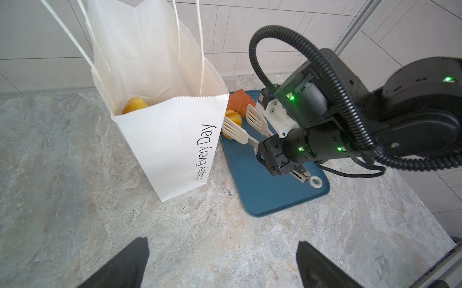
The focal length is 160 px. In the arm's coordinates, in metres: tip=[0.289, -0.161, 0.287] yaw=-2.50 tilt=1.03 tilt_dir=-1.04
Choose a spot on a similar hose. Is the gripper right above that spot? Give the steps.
Similar hose: pixel (405, 165)
Spot straight below the gripper: (195, 255)
Error right in the image ≈ 0.166 m
Error up in the image ≈ 0.061 m
Image right, in the arm's axes = (cos(yaw), sin(yaw)) = (cos(-2.50), sin(-2.50)) = (-0.801, -0.598)
Image up, in the arm's axes = (-sin(yaw), cos(yaw)) = (0.598, -0.801)
Move = error right × image right + error up × image up = 0.166 × (-0.801, -0.598) + 0.061 × (0.598, -0.801) = (-0.096, -0.148) m
New position = tip + move = (0.289, -0.161) + (-0.096, -0.148) = (0.193, -0.309) m
Length of the move = √((-0.096)² + (-0.148)²) = 0.176 m
Lined up (within 0.02 m)? 0.176 ≥ 0.02, so no
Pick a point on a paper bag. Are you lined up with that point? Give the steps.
Paper bag: pixel (151, 64)
Spot straight below the gripper: (195, 255)
Error right in the image ≈ -0.115 m
Error up in the image ≈ 0.284 m
Image right, in the arm's axes = (cos(yaw), sin(yaw)) = (cos(-2.50), sin(-2.50)) = (-0.801, -0.598)
Image up, in the arm's axes = (-sin(yaw), cos(yaw)) = (0.598, -0.801)
Move = error right × image right + error up × image up = -0.115 × (-0.801, -0.598) + 0.284 × (0.598, -0.801) = (0.262, -0.159) m
New position = tip + move = (0.289, -0.161) + (0.262, -0.159) = (0.551, -0.320) m
Length of the move = √(0.262² + (-0.159)²) = 0.306 m
Lined up (within 0.02 m)? 0.306 ≥ 0.02, so no
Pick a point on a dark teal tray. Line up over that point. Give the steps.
Dark teal tray: pixel (268, 193)
Spot straight below the gripper: (195, 255)
Error right in the image ≈ 0.176 m
Error up in the image ≈ 0.129 m
Image right, in the arm's axes = (cos(yaw), sin(yaw)) = (cos(-2.50), sin(-2.50)) = (-0.801, -0.598)
Image up, in the arm's axes = (-sin(yaw), cos(yaw)) = (0.598, -0.801)
Move = error right × image right + error up × image up = 0.176 × (-0.801, -0.598) + 0.129 × (0.598, -0.801) = (-0.064, -0.209) m
New position = tip + move = (0.289, -0.161) + (-0.064, -0.209) = (0.225, -0.370) m
Length of the move = √((-0.064)² + (-0.209)²) = 0.219 m
Already lined up (within 0.02 m)? 0.219 ≥ 0.02, so no
